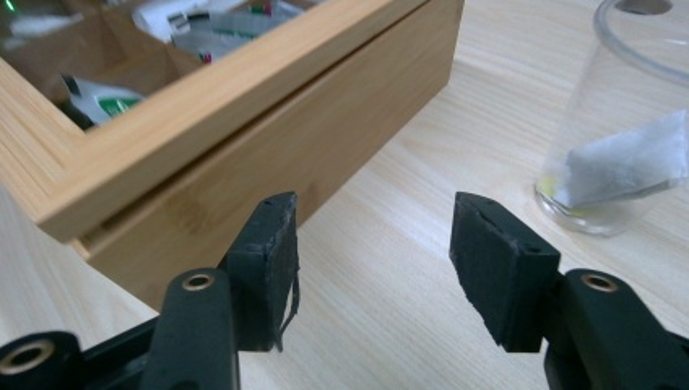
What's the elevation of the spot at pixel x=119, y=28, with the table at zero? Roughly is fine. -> 0.07 meters.
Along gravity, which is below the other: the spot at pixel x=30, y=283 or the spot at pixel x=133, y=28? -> The spot at pixel x=30, y=283.
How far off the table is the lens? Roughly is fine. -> 0.16 meters.
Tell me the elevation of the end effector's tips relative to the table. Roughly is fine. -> 0.07 meters.
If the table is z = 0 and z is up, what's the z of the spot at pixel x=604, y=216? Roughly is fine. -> 0.02 meters.
